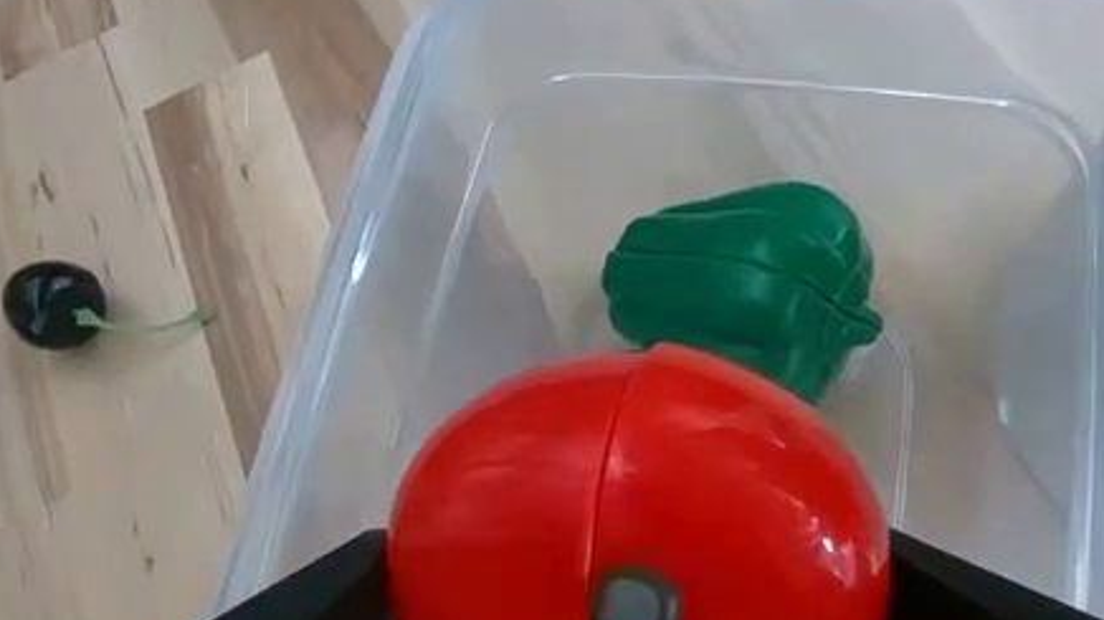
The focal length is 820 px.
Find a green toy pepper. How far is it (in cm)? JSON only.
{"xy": [740, 269], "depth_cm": 16.0}
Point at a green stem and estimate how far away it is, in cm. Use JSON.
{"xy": [201, 317], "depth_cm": 22.7}
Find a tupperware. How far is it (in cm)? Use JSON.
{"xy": [1006, 99], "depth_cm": 20.4}
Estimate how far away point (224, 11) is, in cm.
26.2
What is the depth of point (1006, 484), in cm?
17.7
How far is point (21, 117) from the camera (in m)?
0.264
